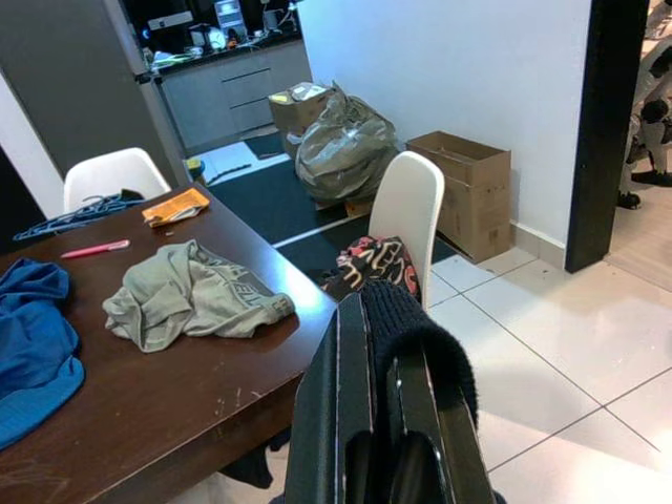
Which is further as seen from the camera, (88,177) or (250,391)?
(88,177)

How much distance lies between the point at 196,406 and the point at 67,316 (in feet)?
1.088

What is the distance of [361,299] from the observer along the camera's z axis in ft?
0.329

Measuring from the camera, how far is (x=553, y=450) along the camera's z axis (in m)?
1.022

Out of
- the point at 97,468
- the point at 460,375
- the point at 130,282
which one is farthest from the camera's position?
the point at 130,282

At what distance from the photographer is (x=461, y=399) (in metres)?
0.073

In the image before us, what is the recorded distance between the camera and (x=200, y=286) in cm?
54.8

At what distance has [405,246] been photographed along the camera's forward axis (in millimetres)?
811

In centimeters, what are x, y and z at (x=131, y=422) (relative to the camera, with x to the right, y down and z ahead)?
(-20.0, 16.5, 41.9)

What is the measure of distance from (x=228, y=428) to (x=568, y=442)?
3.133 feet

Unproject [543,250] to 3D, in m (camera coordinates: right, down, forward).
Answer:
(0.752, -0.007, 1.573)

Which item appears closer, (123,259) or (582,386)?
(123,259)

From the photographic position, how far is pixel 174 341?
51.0 centimetres

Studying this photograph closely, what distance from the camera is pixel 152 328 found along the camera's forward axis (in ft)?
1.717

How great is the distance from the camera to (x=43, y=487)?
15.03 inches

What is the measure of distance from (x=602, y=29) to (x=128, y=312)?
1.288 meters

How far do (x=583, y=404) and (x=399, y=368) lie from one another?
125.0cm

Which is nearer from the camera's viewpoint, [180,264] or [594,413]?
[180,264]

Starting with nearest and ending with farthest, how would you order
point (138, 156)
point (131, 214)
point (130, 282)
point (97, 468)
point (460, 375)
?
point (460, 375), point (97, 468), point (130, 282), point (131, 214), point (138, 156)

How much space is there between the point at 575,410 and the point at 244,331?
0.989m

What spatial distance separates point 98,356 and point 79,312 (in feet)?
0.457

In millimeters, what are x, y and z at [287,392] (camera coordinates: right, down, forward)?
(-49, 135, 417)

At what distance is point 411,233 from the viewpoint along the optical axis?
0.789 meters
